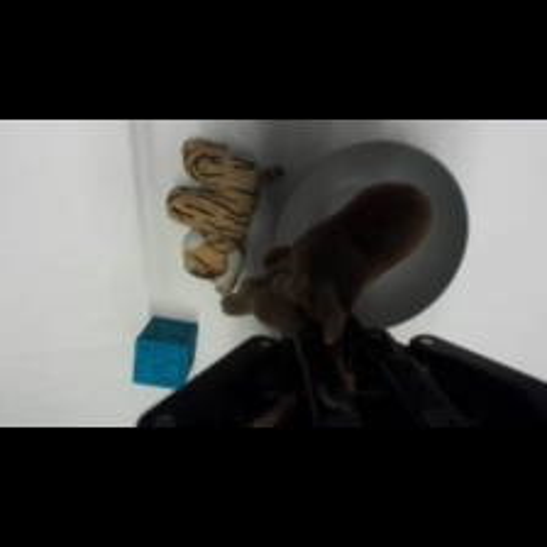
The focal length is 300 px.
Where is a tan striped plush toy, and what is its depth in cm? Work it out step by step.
Pixel: (218, 213)
Edge pixels: (187, 268), (235, 153)
Size in the image = sqrt((235 - 187)^2 + (268 - 153)^2) = 125 px
True size: about 12.0 cm
Distance from the camera = focal length * true size / size in the image = 300 * 12.0 / 125 = 28.8 cm
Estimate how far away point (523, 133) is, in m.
0.305
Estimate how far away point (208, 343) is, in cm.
36.4
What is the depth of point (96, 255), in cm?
32.8
